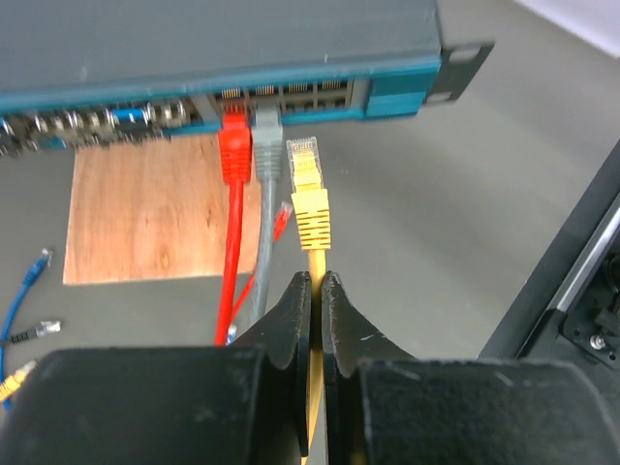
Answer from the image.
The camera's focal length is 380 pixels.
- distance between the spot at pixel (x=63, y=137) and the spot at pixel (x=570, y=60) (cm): 58
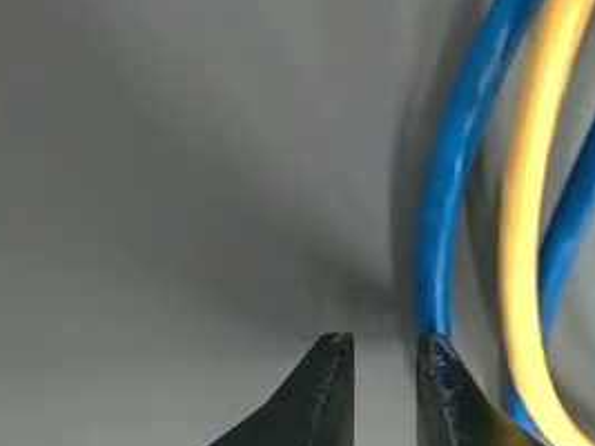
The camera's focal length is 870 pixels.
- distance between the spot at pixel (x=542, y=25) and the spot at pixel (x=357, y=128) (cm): 3
